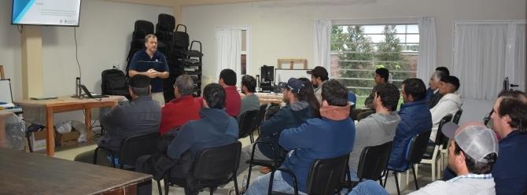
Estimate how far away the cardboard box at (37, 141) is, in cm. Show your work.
Endpoints: (38, 130), (38, 151)
Physical size ≈ 27.5 cm
Size in pixels = 151 - 130 = 21 px
Focal length ≈ 490 px
Depth = focal length · physical size / size in pixels = 490 · 27.5 / 21 = 641.7 cm
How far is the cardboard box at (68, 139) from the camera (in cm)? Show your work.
Endpoints: (55, 139), (78, 136)
Physical size ≈ 33.0 cm
Size in pixels = √((78 - 55)² + (139 - 136)²) = 23 px
Depth = focal length · physical size / size in pixels = 490 · 33.0 / 23 = 703.0 cm
